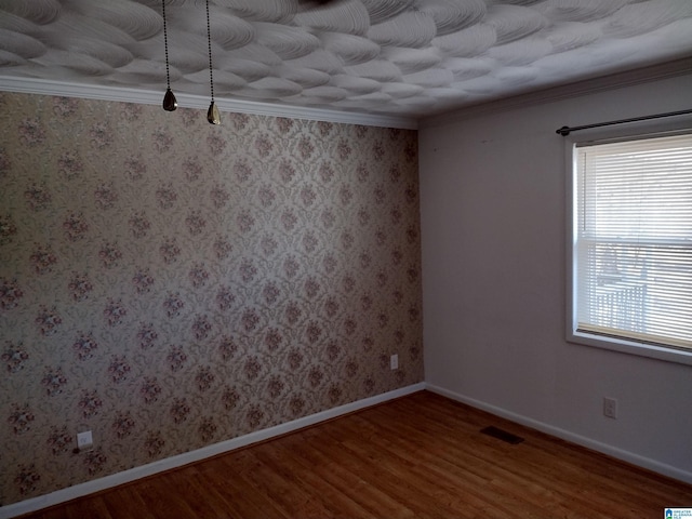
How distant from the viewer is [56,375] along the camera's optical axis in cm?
283

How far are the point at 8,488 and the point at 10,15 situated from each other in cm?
241

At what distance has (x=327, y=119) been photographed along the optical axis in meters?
3.82

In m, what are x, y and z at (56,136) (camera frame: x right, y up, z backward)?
(-1.62, 0.69, -2.79)

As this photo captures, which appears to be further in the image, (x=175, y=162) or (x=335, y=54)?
(x=175, y=162)

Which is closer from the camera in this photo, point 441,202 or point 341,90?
point 341,90

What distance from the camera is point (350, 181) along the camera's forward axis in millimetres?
4020

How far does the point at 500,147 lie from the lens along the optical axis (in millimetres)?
3758

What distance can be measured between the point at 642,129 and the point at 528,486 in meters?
2.20

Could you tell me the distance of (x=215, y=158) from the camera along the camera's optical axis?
332cm

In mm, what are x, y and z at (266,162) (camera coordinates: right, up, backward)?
(-567, 690, -3551)

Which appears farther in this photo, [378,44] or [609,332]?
[609,332]

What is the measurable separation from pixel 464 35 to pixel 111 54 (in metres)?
1.61

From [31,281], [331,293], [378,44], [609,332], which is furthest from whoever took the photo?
[331,293]

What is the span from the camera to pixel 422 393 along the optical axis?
14.7 feet

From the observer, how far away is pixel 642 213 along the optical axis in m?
3.01

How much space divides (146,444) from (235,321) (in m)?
0.94

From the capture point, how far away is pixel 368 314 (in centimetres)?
418

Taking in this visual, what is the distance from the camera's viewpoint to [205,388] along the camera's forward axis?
336cm

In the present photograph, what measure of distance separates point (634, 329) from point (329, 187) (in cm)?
231

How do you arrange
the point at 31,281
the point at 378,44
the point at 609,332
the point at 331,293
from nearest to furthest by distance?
the point at 378,44, the point at 31,281, the point at 609,332, the point at 331,293

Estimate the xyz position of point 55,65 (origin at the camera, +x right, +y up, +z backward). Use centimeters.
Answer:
(-142, 95, -244)

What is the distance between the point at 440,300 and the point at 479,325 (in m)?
0.45
